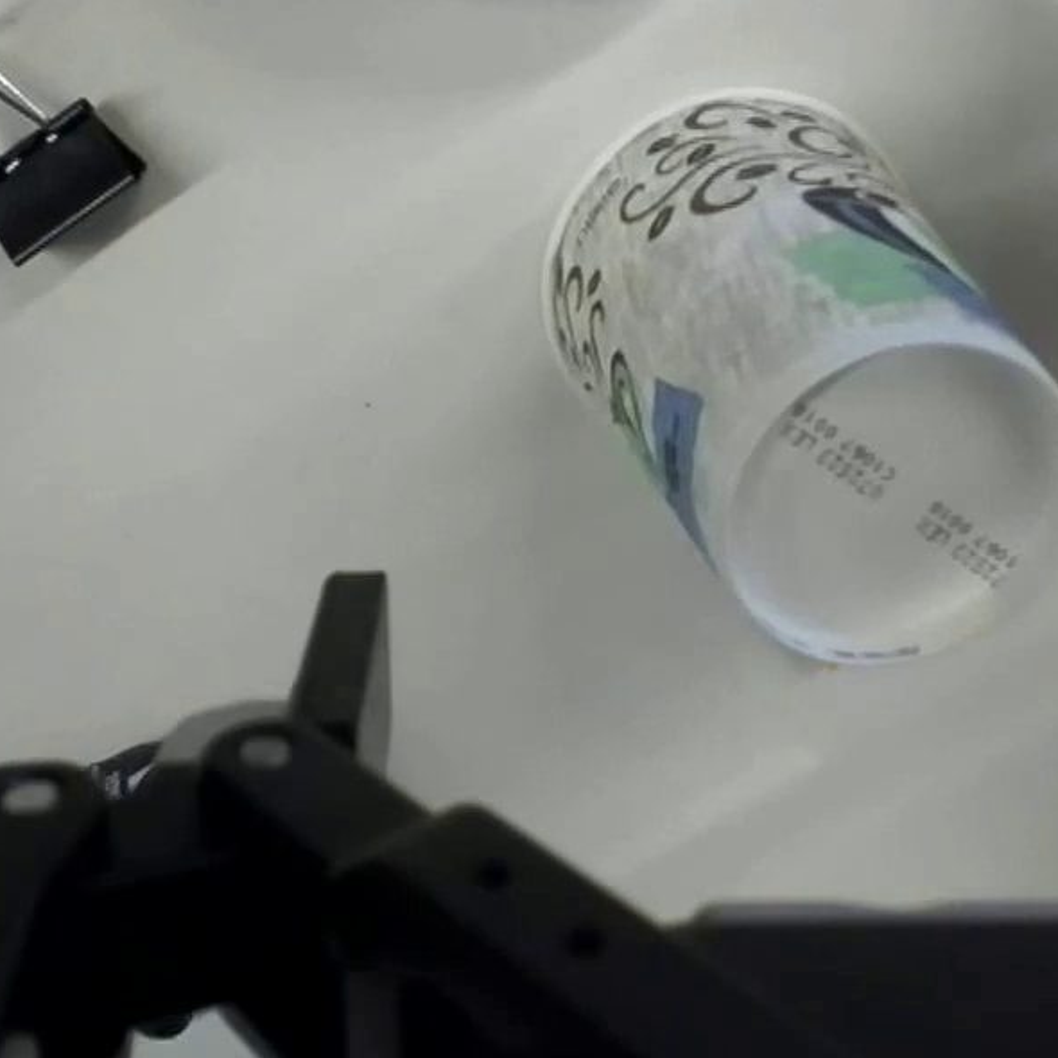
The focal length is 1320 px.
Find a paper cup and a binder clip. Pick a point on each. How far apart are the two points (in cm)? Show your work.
Paper cup: at (823, 393), depth ~ 20.8 cm
Binder clip: at (67, 169), depth ~ 27.3 cm
Difference across the image ~ 14.9 cm
Depth difference = 27.3 - 20.8 = 6.5 cm
Straight-line distance = sqrt(difference across the image**2 + depth difference**2) = sqrt(14.9**2 + 6.5**2) = 16.3 cm
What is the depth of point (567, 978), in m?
0.081
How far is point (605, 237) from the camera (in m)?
0.277
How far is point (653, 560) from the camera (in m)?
0.344
